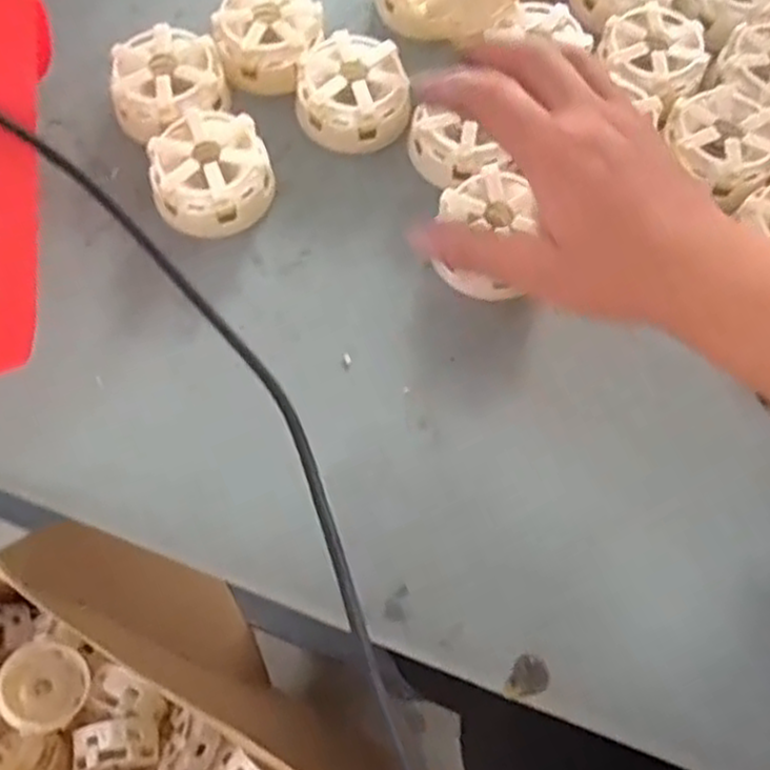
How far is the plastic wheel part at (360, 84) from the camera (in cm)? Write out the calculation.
Edges: (345, 29), (345, 154)
Physical size ≈ 7.3 cm
Size in pixels = 154 - 29 = 125 px
Focal length ≈ 800 px
Distance from the camera = focal length * physical size / size in pixels = 800 * 7.3 / 125 = 46.7 cm
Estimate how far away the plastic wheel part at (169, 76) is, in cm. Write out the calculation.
Edges: (111, 102), (218, 56)
Physical size ≈ 6.9 cm
Size in pixels = sqrt((218 - 111)^2 + (102 - 56)^2) = 116 px
Distance from the camera = focal length * physical size / size in pixels = 800 * 6.9 / 116 = 47.6 cm
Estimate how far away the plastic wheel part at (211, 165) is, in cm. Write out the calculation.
Edges: (211, 110), (211, 239)
Physical size ≈ 7.1 cm
Size in pixels = 239 - 110 = 129 px
Distance from the camera = focal length * physical size / size in pixels = 800 * 7.1 / 129 = 44.0 cm
